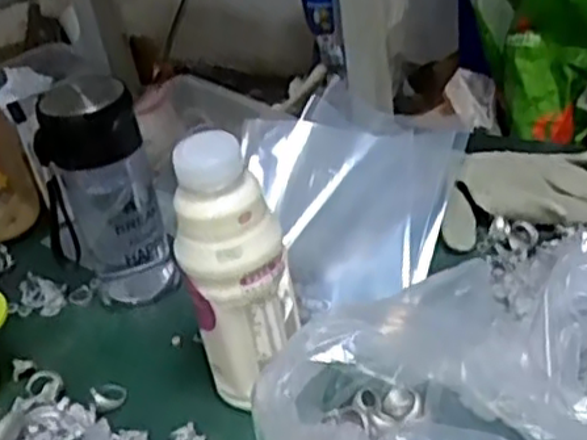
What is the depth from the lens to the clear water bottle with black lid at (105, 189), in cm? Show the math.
Edges: (73, 76), (133, 306)
Actual span parallel to the image plane: about 18.6 cm
Span in the image = sqrt((133 - 73)^2 + (306 - 76)^2) = 238 px
Focal length: about 820 px
Depth = focal length * actual span / span in the image = 820 * 18.6 / 238 = 64.1 cm
